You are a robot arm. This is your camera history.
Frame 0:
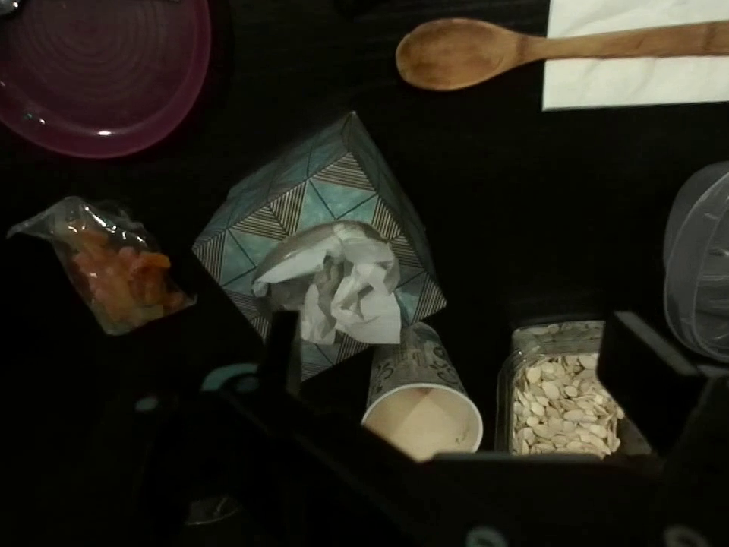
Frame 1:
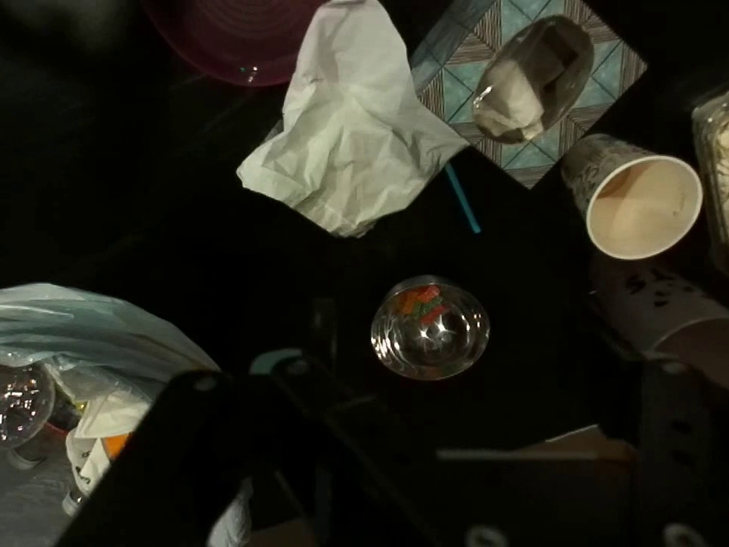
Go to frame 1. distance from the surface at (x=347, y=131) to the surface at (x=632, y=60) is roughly twenty-four centimetres
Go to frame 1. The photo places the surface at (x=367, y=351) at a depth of sixty-six centimetres.
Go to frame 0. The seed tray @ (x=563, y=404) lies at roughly fifty centimetres from the camera.
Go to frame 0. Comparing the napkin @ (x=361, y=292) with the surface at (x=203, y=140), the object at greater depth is the surface at (x=203, y=140).
